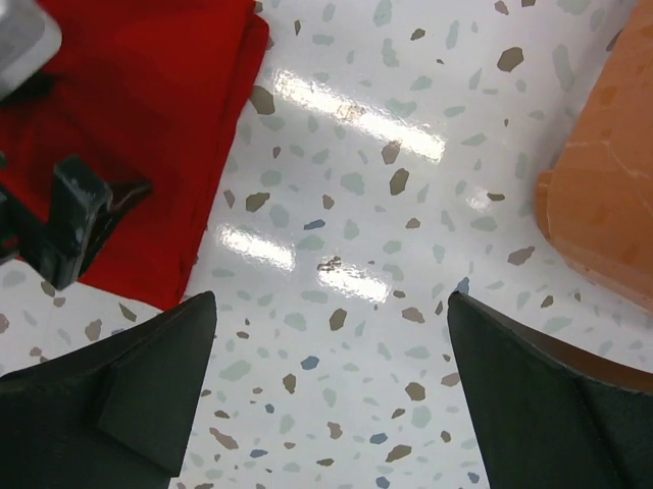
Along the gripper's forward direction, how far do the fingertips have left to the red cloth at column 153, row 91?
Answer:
Roughly 168 millimeters.
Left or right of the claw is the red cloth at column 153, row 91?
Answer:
Left.
